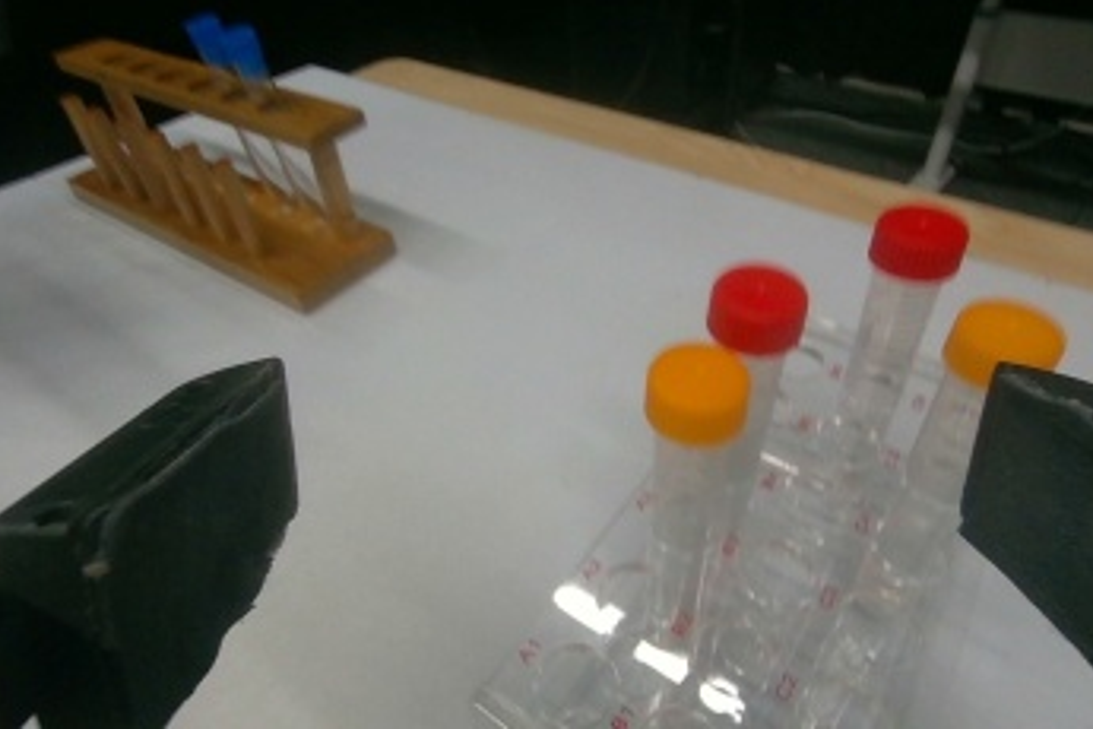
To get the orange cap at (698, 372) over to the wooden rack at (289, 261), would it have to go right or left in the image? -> left
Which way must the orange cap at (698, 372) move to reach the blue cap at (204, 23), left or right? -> left
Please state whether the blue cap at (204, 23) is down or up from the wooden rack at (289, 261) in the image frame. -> up
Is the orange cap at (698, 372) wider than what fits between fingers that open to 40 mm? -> No
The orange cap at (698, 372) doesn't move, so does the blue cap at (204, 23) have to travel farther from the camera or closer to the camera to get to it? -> closer
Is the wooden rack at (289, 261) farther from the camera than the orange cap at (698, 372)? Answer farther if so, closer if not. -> farther
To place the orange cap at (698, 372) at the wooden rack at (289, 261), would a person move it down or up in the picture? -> up
